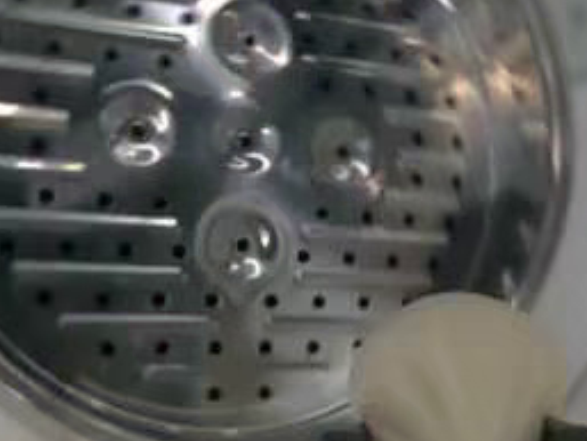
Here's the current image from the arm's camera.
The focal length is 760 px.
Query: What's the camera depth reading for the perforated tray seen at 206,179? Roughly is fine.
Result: 39 cm.
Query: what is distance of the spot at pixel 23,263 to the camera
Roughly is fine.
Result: 37 cm.
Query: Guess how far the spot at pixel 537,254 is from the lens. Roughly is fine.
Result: 35 cm.
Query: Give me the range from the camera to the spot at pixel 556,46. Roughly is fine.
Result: 37 cm.
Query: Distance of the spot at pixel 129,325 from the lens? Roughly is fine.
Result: 37 cm.
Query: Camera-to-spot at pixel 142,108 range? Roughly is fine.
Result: 39 cm.
